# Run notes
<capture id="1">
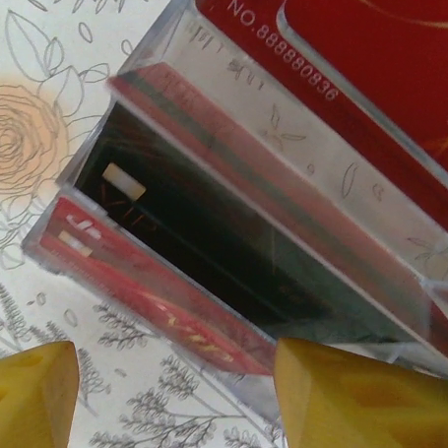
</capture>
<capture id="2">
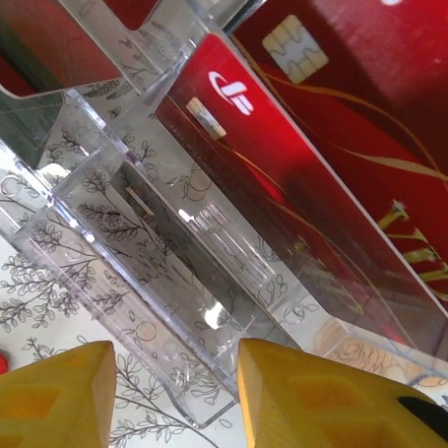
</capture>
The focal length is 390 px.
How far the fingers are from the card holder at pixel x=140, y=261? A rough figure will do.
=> 7 centimeters
